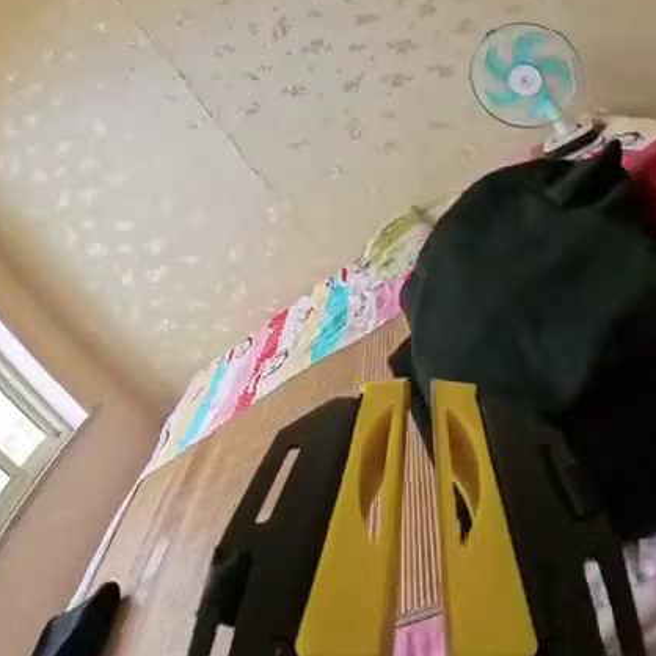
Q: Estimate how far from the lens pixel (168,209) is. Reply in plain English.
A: Looking through the camera, pixel (168,209) is about 6.4 ft away.
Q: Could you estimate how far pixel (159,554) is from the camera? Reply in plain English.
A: Pixel (159,554) lies at roughly 3.3 ft from the camera.
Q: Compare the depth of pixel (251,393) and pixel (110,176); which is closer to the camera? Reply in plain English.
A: Depth-wise, of pixel (251,393) and pixel (110,176), the nearer is pixel (251,393).
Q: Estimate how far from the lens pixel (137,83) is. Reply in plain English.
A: The photo places pixel (137,83) at a depth of 5.7 ft.
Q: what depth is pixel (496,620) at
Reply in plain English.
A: The depth of pixel (496,620) is 0.2 ft.
